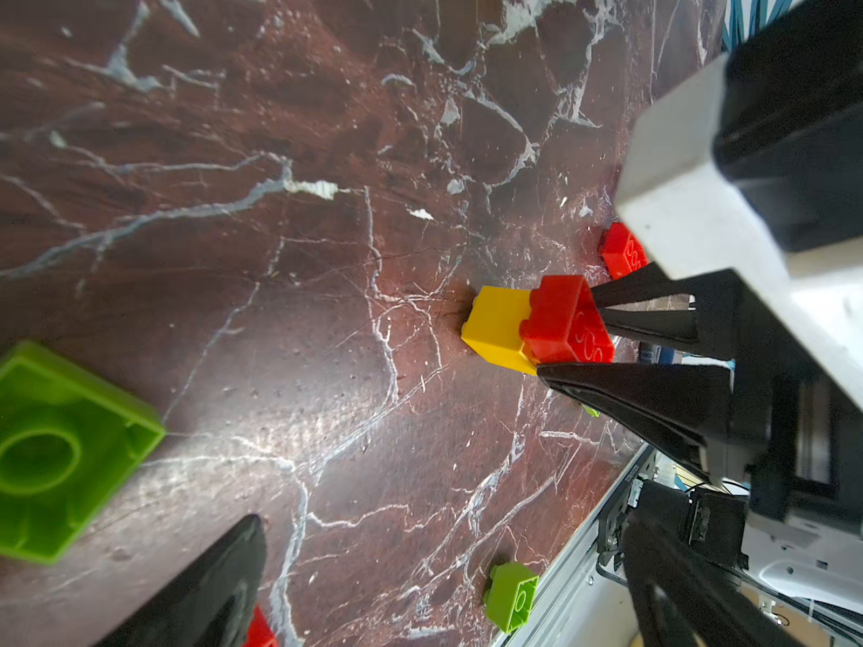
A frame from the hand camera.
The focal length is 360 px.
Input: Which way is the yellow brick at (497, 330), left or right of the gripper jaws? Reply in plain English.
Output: Horizontally, the yellow brick at (497, 330) is offset from the gripper to the right.
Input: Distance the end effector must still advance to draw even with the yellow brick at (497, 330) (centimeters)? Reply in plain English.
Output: The gripper's remaining advance to be level with the yellow brick at (497, 330) is 10.2cm.
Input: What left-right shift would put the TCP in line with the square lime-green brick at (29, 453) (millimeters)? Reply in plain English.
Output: The side-to-side move that centers the gripper on the square lime-green brick at (29, 453) is 93mm left.
